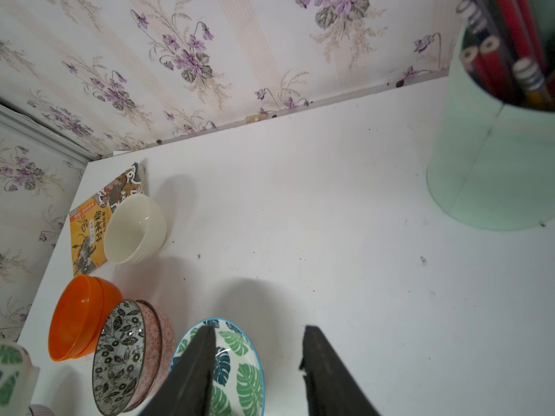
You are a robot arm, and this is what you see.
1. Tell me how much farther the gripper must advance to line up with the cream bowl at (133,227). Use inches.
~12.4 inches.
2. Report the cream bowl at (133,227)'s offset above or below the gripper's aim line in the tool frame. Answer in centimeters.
Down 14.7 centimeters.
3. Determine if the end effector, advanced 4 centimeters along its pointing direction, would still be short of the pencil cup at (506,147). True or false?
True.
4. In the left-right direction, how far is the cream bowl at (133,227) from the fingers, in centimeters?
Left 22.8 centimeters.
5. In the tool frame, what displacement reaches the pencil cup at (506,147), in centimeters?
Right 14.0 centimeters, up 5.5 centimeters, forward 7.0 centimeters.
